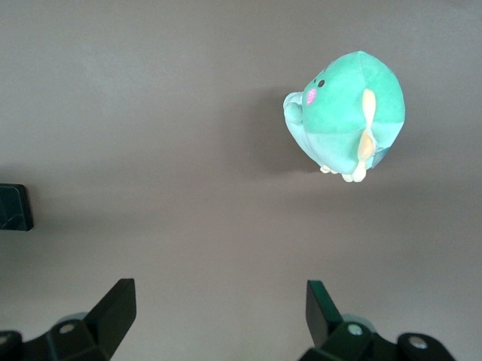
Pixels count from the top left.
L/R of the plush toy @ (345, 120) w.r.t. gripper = Right.
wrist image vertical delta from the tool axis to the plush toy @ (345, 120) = Up 0.104 m.
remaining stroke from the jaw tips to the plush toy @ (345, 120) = 0.130 m.
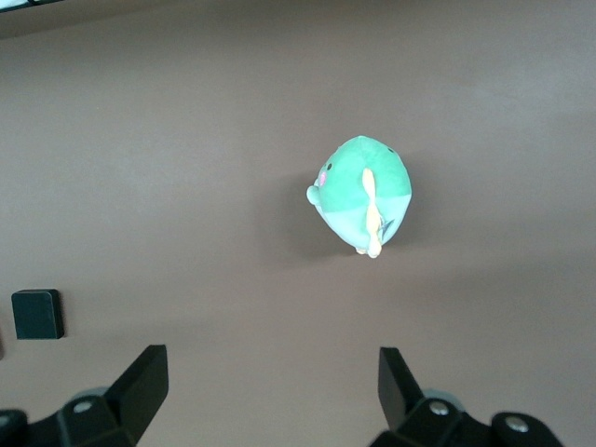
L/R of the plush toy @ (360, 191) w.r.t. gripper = Right.
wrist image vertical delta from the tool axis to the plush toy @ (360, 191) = Up 0.070 m.
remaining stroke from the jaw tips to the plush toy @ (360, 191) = 0.217 m.
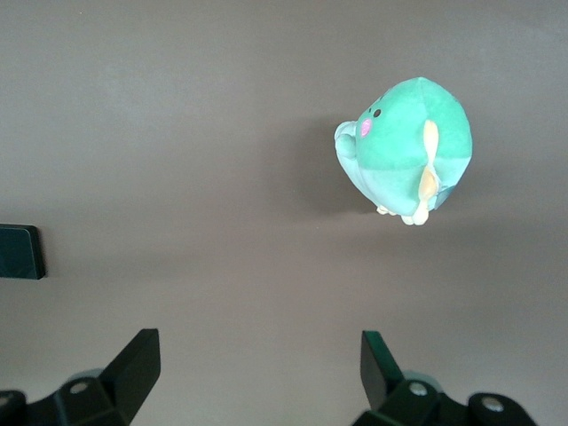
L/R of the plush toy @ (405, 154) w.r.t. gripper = Right.
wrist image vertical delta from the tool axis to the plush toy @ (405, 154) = Up 0.095 m.
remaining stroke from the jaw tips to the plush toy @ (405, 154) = 0.140 m.
